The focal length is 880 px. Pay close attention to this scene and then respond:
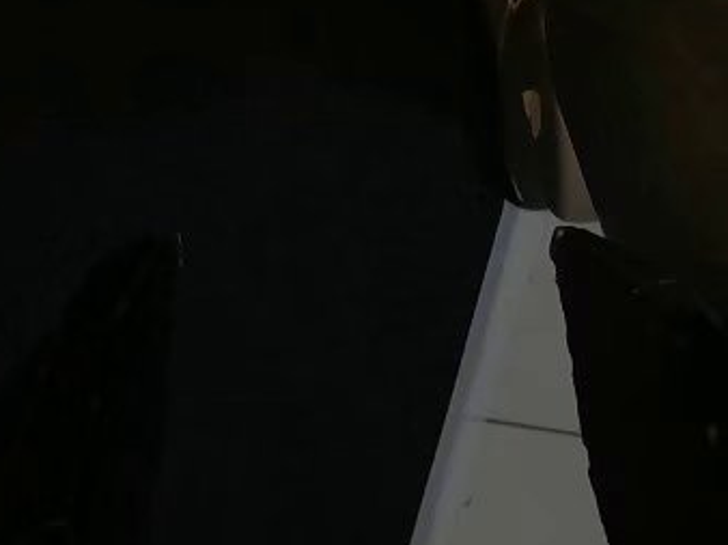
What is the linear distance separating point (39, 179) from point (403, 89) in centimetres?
26.0

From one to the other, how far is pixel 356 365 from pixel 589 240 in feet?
1.87

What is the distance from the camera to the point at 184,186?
0.60 metres

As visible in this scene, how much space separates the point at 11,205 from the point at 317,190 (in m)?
0.22

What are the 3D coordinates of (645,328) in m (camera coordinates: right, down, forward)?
(0.027, 0.005, 0.087)

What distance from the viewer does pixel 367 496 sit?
2.360 feet

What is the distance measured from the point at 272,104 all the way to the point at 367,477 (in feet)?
1.01

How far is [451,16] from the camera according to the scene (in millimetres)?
566

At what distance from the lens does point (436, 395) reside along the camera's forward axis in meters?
0.68

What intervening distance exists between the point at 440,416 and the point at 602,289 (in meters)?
0.60

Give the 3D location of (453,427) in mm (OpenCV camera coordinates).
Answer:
(70, 120, 711)

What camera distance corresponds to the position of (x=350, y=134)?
593mm

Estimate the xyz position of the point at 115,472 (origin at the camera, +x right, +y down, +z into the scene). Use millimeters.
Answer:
(-23, 18, 82)

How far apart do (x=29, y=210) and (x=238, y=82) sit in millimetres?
176

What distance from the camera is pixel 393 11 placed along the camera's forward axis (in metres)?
0.56

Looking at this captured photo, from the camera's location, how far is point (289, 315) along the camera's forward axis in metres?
0.65

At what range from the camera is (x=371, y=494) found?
2.357 ft

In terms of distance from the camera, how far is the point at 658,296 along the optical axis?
0.283 ft
